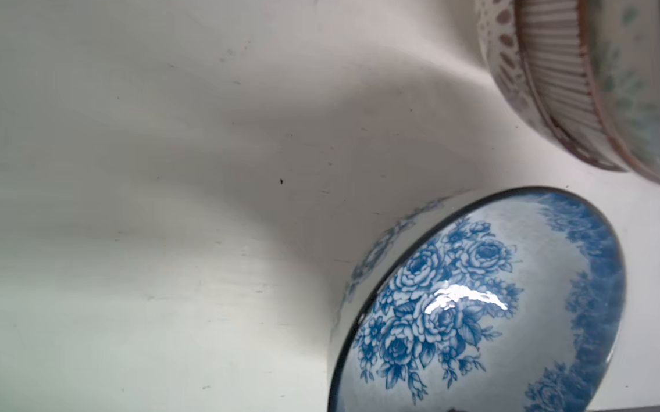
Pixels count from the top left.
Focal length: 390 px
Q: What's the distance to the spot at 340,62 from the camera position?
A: 13.7 centimetres
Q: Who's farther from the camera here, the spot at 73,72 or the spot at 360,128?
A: The spot at 360,128
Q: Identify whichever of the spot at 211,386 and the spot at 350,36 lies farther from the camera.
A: The spot at 211,386
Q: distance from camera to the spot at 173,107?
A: 12.7 centimetres
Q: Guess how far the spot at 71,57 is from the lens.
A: 11.7 centimetres
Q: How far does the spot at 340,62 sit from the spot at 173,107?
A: 5.6 centimetres
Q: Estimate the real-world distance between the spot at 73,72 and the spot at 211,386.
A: 11.4 centimetres
